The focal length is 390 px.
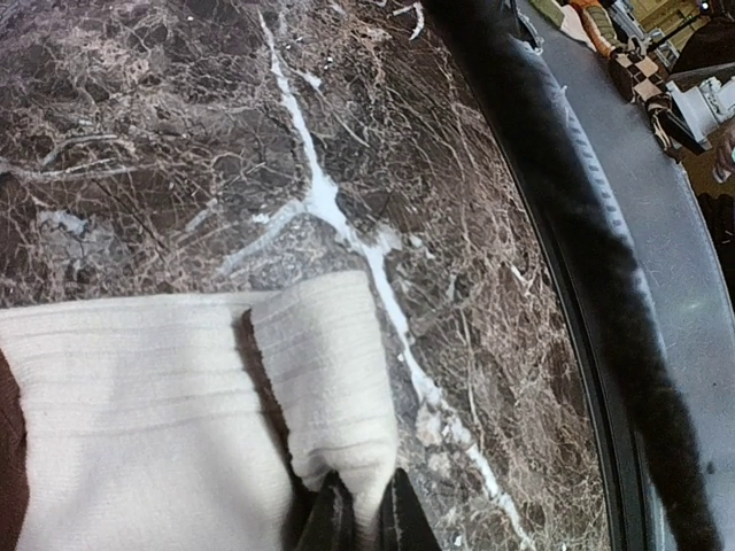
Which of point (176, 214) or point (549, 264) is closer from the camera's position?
point (176, 214)

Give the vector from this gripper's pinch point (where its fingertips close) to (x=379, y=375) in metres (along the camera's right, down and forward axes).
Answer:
(0.003, -0.030, 0.002)

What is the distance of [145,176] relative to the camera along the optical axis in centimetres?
10.5

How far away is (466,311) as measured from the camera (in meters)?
0.146

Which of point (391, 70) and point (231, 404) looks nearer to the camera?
point (231, 404)

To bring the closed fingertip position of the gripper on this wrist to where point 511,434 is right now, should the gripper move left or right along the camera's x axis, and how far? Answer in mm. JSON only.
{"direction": "right", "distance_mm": 58}

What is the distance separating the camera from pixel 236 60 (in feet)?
0.438

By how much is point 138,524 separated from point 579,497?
181mm

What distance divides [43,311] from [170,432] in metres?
0.046

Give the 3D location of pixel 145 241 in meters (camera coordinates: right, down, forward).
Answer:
(-0.060, -0.010, 0.100)

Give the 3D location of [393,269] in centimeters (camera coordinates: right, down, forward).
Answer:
(1.2, -0.3, 13.6)

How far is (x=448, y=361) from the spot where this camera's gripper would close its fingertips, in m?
0.057

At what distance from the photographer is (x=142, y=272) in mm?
97

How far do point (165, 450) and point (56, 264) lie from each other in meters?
0.058

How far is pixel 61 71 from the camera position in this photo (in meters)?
0.098

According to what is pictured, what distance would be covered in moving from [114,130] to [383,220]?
0.322 feet

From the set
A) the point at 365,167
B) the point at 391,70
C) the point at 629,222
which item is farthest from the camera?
the point at 629,222

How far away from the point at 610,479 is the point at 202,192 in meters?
0.231

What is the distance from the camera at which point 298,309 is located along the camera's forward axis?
0.315ft

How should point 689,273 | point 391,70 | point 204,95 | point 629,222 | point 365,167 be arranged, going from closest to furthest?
point 204,95
point 365,167
point 391,70
point 629,222
point 689,273

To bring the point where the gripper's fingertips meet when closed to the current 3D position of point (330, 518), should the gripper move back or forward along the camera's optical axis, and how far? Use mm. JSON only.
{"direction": "back", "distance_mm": 23}

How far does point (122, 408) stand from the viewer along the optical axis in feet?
0.262

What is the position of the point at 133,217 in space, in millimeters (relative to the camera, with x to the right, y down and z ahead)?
(-64, -17, 100)

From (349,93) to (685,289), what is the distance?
14.01 inches

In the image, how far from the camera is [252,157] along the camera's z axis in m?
0.124

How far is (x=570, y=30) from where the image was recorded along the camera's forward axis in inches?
14.29
